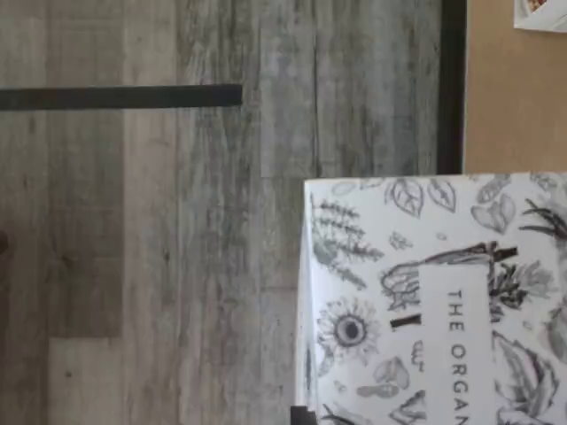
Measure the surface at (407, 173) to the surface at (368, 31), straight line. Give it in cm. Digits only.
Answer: 12.6
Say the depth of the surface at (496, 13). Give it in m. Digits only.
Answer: 0.381
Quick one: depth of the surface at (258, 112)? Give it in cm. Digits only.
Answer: 45.8
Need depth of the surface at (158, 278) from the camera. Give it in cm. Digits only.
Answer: 46.1
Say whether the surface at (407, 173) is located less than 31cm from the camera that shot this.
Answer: No
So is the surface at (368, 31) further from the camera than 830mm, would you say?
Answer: No
